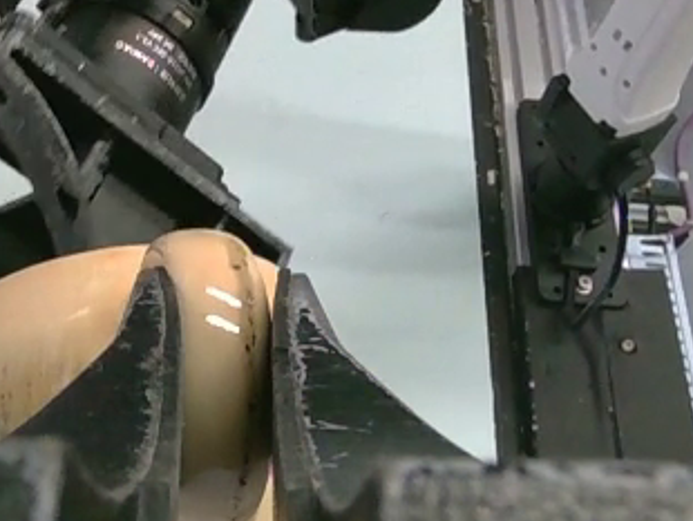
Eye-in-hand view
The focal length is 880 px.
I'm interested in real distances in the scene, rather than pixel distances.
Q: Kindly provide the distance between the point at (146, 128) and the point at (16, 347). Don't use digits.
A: Four inches
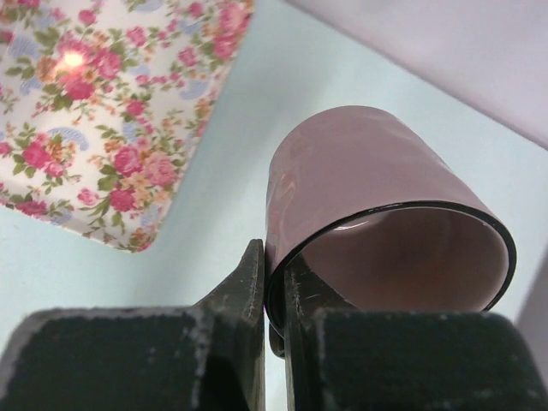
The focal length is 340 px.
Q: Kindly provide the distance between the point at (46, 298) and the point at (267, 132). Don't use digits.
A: Eleven inches
